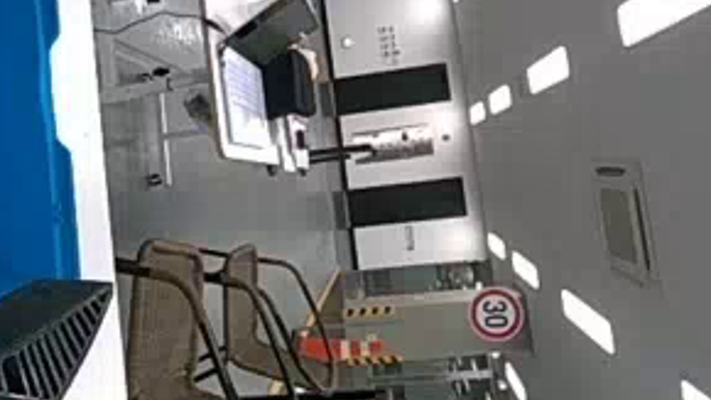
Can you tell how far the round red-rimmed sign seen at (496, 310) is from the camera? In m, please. 4.665
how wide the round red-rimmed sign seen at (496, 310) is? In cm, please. 47.6
